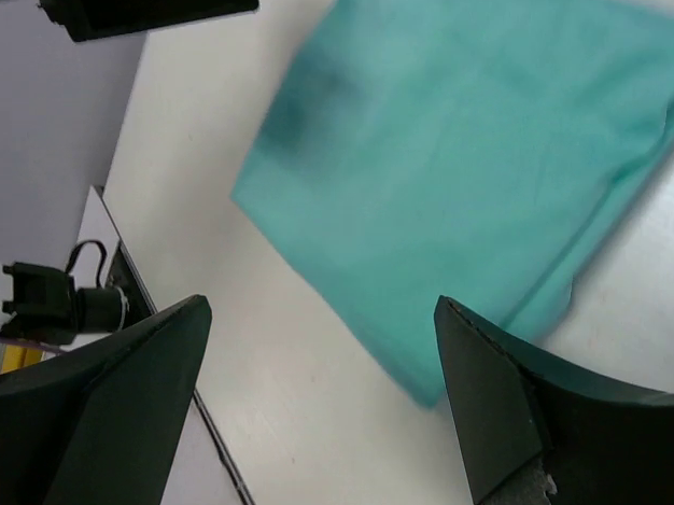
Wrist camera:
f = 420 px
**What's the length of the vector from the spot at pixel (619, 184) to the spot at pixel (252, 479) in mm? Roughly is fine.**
346 mm

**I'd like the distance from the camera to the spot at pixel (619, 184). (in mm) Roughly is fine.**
188 mm

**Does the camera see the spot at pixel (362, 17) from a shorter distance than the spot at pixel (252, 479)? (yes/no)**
yes

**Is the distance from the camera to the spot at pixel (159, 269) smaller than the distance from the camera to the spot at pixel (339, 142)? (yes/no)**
no

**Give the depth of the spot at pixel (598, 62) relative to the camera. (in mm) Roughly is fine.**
199 mm

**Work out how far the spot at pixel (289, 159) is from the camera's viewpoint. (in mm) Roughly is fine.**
332 mm

